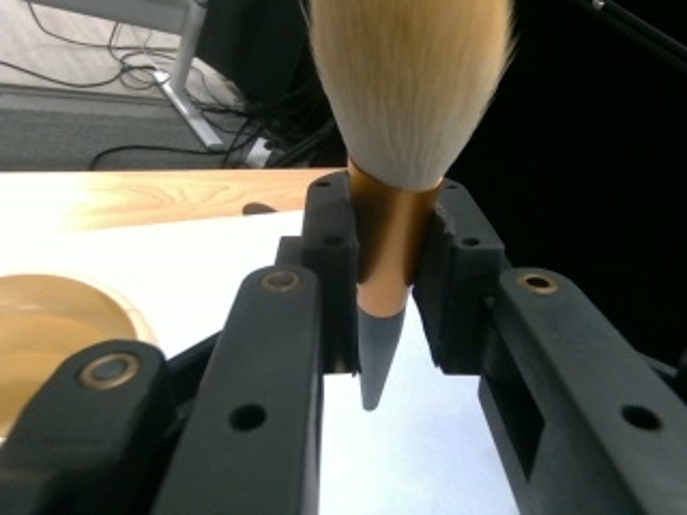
point (x=260, y=252) ↔ the brush located at (x=396, y=162) distance (centimeters):
37.3
the brush located at (x=396, y=162) camera depth (centimeters):
8.8
point (x=260, y=252)/point (x=183, y=86) farther from lens:
point (x=183, y=86)
depth to point (x=93, y=89) (centimeters):
176.1
point (x=56, y=241) camera depth (centimeters):
35.2
